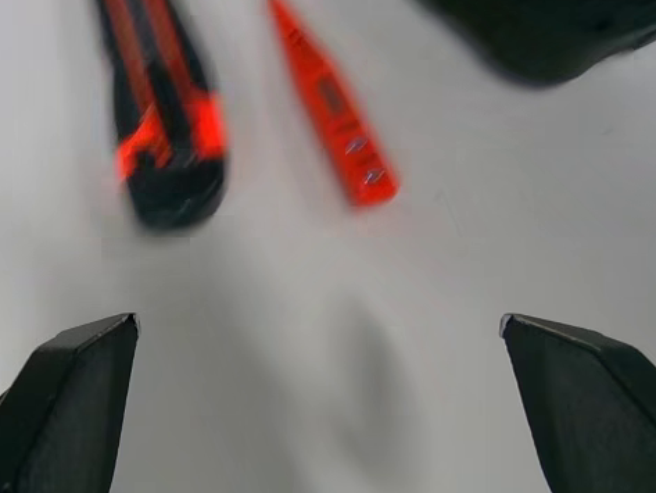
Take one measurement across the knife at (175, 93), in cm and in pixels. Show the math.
Real size ≈ 3.3 cm
Edges: (114, 103), (210, 88)
Apparent size = √((210 − 114)² + (103 − 88)²) = 97 px
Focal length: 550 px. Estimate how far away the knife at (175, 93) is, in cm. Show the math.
Distance from the camera = focal length × real size / apparent size = 550 × 3.3 / 97 = 18.7 cm
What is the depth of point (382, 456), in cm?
16.8
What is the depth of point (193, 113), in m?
0.182
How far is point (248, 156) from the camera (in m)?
0.195
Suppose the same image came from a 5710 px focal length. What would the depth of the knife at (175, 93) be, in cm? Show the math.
Distance from the camera = focal length × real size / apparent size = 5710 × 3.3 / 97 = 194.3 cm
